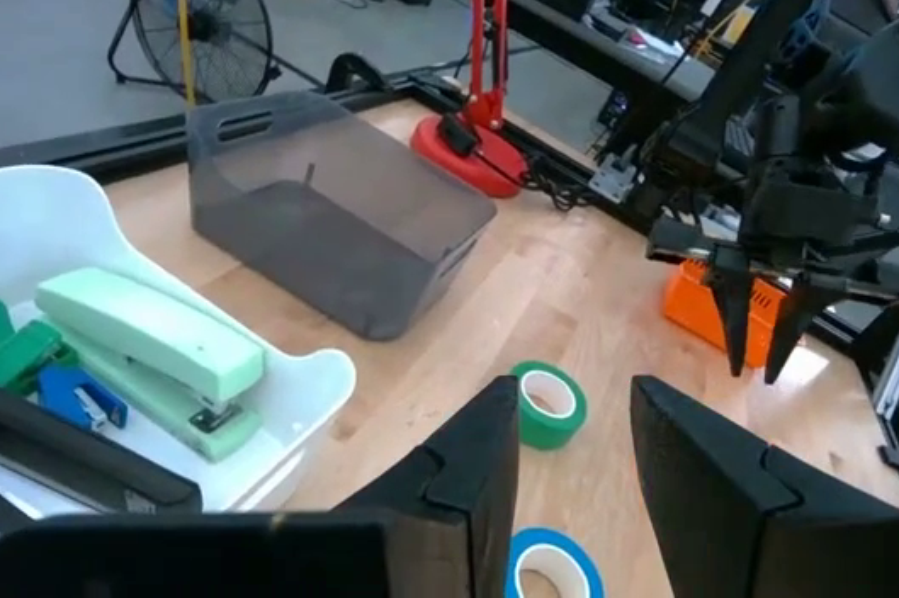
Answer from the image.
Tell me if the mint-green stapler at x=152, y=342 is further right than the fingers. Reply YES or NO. NO
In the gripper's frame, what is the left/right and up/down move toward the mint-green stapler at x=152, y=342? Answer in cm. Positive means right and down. (-18, 5)
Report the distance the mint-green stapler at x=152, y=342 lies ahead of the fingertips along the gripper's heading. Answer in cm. 13
